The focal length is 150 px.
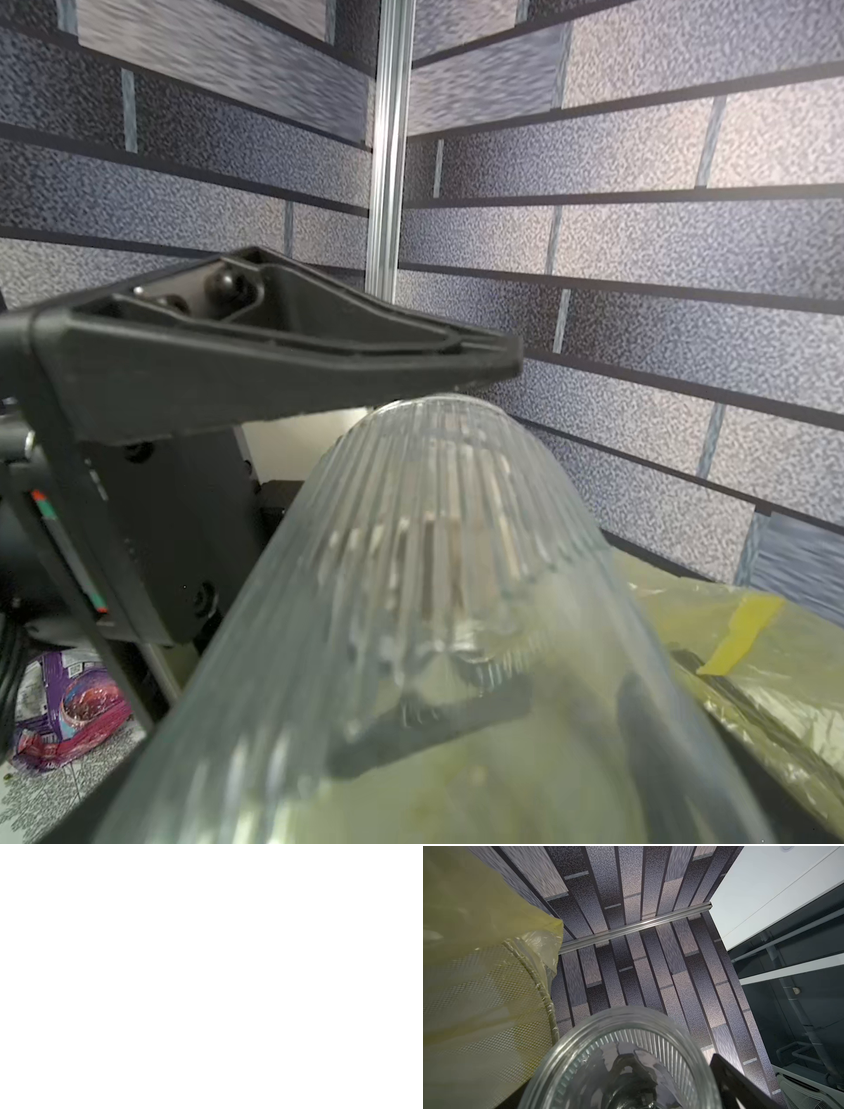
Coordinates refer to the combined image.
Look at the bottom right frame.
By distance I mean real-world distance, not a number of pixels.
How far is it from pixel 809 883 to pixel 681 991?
140.3 centimetres

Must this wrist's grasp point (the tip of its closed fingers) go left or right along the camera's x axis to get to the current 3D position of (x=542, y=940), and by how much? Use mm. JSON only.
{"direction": "left", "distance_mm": 119}

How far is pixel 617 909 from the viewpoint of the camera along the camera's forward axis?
2.083 feet

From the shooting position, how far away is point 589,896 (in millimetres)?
523

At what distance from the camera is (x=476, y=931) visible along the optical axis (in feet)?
0.233

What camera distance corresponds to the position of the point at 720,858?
0.552m

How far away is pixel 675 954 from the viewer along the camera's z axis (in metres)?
0.760

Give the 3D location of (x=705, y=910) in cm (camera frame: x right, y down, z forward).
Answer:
(37.8, -33.6, 80.4)

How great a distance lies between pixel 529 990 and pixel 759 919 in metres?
2.164

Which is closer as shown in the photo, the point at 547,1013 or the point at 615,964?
the point at 547,1013

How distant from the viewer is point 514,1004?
20.7cm

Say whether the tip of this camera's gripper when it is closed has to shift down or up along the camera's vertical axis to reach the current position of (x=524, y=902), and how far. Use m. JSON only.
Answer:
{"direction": "up", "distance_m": 0.100}

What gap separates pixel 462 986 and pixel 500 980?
0.130 feet

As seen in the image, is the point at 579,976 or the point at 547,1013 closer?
the point at 547,1013

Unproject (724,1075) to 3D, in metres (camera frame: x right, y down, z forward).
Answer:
(0.048, 0.050, 0.080)

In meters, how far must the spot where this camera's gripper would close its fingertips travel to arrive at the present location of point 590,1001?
0.668

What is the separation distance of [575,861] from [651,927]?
0.464 meters

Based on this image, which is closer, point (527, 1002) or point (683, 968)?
point (527, 1002)

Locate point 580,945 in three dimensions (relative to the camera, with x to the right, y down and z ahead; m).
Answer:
(-0.282, -0.152, 0.758)

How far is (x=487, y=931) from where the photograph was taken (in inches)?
3.04

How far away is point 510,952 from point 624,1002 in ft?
1.858

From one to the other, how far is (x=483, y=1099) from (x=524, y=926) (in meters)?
0.218

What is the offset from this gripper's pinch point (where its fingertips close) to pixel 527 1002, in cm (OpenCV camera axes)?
(-15.5, -1.5, 11.6)

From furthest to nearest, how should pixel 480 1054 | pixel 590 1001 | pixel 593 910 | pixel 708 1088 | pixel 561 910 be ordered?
pixel 590 1001, pixel 593 910, pixel 561 910, pixel 480 1054, pixel 708 1088

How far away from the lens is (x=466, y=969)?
6.75 inches

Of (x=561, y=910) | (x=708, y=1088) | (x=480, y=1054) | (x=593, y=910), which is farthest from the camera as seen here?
(x=593, y=910)

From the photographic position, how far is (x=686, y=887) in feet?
2.106
